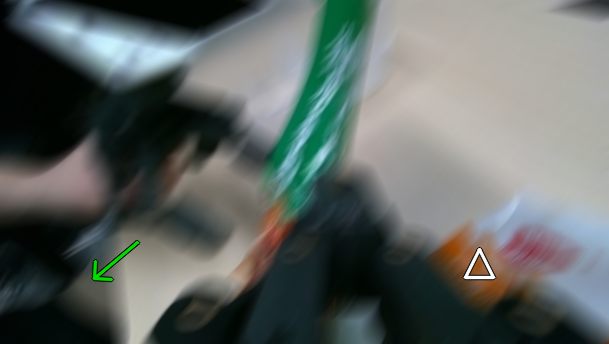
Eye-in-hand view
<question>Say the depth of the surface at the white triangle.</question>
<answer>21 cm</answer>
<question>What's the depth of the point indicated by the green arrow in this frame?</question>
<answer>41 cm</answer>
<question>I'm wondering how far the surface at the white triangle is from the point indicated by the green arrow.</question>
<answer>45 cm</answer>
